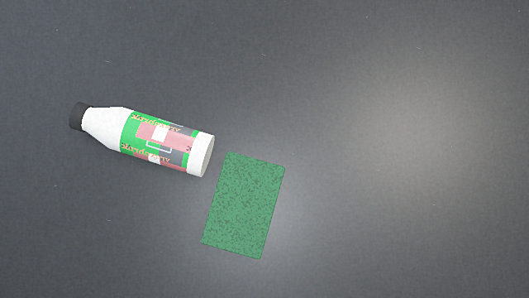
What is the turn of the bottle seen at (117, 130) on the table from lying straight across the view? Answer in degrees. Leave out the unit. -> 17
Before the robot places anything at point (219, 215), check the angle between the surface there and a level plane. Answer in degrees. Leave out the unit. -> 0
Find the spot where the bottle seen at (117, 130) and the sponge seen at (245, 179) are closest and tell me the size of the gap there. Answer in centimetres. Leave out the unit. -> 1.8
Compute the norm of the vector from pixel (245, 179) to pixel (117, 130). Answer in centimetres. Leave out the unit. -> 13.9
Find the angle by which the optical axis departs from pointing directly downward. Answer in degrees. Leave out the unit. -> 7
